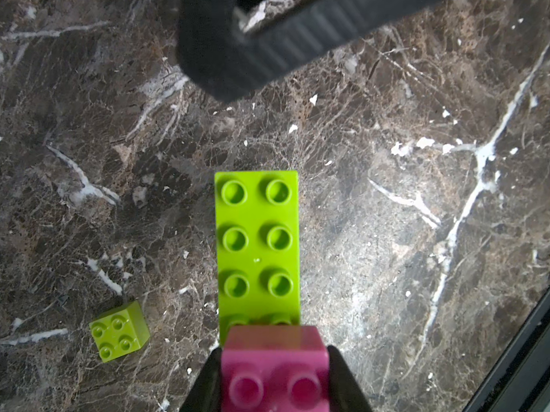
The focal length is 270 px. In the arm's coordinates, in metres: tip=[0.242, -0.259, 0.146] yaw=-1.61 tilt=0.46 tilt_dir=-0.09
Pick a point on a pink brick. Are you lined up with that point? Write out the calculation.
Pink brick: at (274, 357)
Spot straight below the gripper: (269, 358)
Gap right in the image ≈ 0.001 m
Gap up in the image ≈ 0.012 m
Image right, in the arm's axes = (cos(yaw), sin(yaw)) = (cos(-1.61), sin(-1.61)) = (-0.039, -0.999)
Image up, in the arm's axes = (-sin(yaw), cos(yaw)) = (0.999, -0.039)
Move = gap right * image right + gap up * image up = 0.001 * (-0.039, -0.999) + 0.012 * (0.999, -0.039) = (0.012, -0.001) m
Goal = tip + move = (0.242, -0.259) + (0.012, -0.001) = (0.254, -0.260) m
Length of the move = sqrt(0.012^2 + (-0.001)^2) = 0.012 m
Lined up (within 0.02 m)? 0.012 < 0.02, so yes
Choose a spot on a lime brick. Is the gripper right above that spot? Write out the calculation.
Lime brick: at (119, 330)
Spot straight below the gripper: (269, 358)
Gap right in the image ≈ -0.111 m
Gap up in the image ≈ -0.038 m (measured in the arm's xy plane; from this camera angle, the point appears above the landing spot)
Image right, in the arm's axes = (cos(yaw), sin(yaw)) = (cos(-1.61), sin(-1.61)) = (-0.039, -0.999)
Image up, in the arm's axes = (-sin(yaw), cos(yaw)) = (0.999, -0.039)
Move = gap right * image right + gap up * image up = -0.111 * (-0.039, -0.999) + (-0.038) * (0.999, -0.039) = (-0.034, 0.112) m
Goal = tip + move = (0.242, -0.259) + (-0.034, 0.112) = (0.208, -0.147) m
Length of the move = sqrt((-0.034)^2 + 0.112^2) = 0.117 m
Lined up (within 0.02 m)? 0.117 >= 0.02, so no
